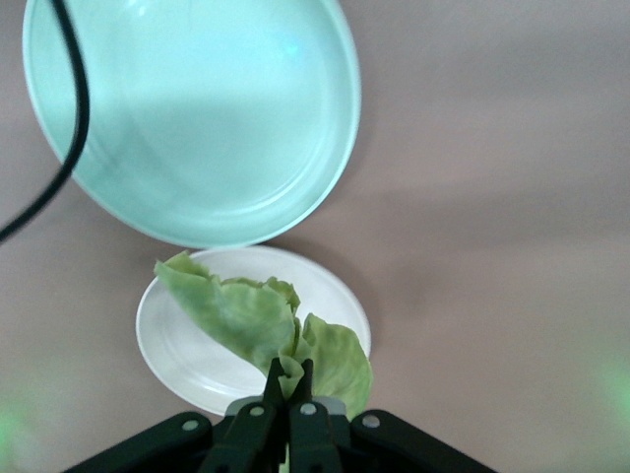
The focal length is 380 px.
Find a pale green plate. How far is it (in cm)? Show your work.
Location: (197, 117)
Endpoints: (89, 124), (358, 124)
Size in pixels = 358 - 89 = 269 px
True size ≈ 17.7 cm
Distance = focal length · true size / size in pixels = 380 · 17.7 / 269 = 25.0 cm
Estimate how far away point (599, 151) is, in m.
0.265
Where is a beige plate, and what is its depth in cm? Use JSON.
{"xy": [182, 344], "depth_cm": 34.3}
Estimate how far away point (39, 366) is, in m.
0.379
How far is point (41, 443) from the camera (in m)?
0.443
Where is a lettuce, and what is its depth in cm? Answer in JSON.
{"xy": [255, 319], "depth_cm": 15.7}
